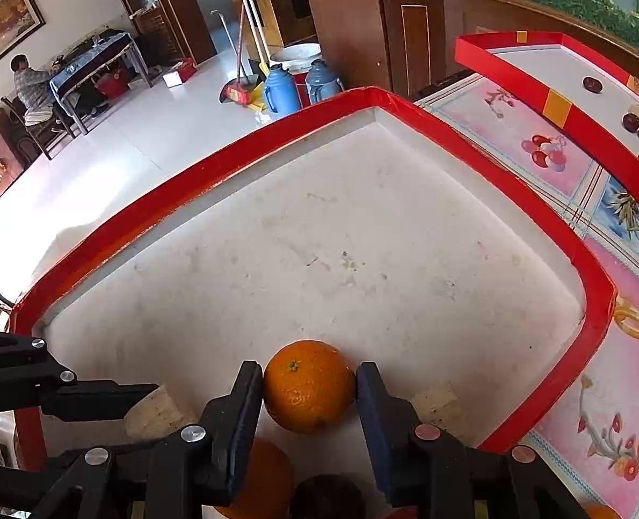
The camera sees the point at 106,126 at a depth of 246.9 centimeters.
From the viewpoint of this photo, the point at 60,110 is 232.0 centimeters away.
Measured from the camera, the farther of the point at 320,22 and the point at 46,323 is the point at 320,22.
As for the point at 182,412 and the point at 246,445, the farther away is the point at 182,412.
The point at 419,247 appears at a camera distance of 16.6 centimeters.
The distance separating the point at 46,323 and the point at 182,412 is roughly 14.4 centimeters.
